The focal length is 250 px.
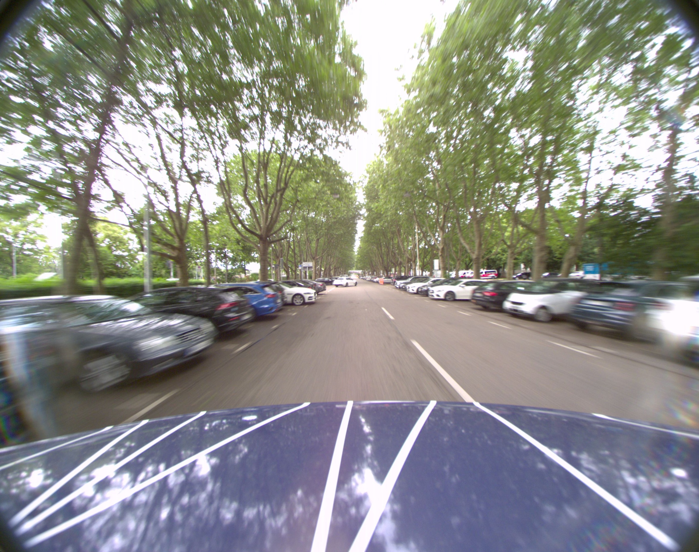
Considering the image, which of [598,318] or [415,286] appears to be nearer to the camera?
[598,318]

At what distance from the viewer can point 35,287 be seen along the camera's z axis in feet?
40.2

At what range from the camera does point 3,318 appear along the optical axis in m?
3.74

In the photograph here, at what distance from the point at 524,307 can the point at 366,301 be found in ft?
28.5

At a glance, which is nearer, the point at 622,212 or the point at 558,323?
the point at 558,323

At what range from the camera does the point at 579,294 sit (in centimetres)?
864

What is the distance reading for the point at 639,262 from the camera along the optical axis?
14798 mm

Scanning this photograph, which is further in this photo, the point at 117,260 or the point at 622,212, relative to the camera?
the point at 117,260

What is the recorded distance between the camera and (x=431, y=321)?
361 inches

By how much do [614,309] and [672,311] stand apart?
189 centimetres

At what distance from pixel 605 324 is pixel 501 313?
4.90m

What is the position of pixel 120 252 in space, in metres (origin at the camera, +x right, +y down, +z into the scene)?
(-39.31, -4.55, 41.88)

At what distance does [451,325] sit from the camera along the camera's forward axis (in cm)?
847

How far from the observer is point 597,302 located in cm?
659

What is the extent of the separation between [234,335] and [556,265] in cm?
5749

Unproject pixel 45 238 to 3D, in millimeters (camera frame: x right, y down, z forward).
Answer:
(-55461, -7351, 44632)

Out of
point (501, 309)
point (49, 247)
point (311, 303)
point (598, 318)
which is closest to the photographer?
point (598, 318)

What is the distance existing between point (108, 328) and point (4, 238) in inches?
2600

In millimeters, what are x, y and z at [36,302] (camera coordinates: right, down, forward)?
(-15547, 1176, 12126)

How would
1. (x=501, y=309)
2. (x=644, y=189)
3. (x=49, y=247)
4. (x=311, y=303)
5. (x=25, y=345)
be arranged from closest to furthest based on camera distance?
(x=25, y=345) < (x=501, y=309) < (x=311, y=303) < (x=644, y=189) < (x=49, y=247)

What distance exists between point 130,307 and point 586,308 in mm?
11908

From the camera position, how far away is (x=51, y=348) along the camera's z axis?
3.46m

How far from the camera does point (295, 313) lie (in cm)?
1136
